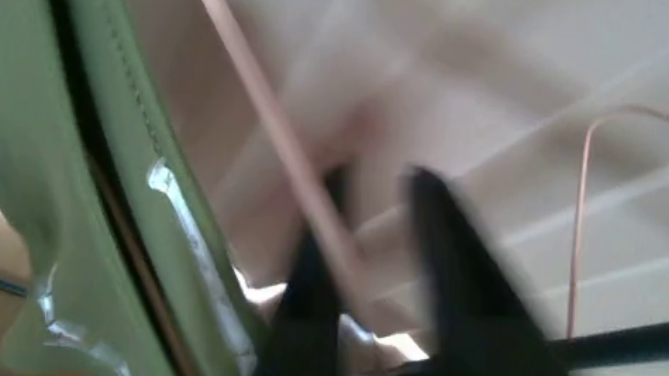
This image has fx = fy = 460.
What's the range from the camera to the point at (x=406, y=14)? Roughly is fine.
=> 45 cm
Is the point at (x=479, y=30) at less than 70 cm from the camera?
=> Yes
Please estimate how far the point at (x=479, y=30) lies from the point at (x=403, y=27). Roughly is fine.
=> 7 cm
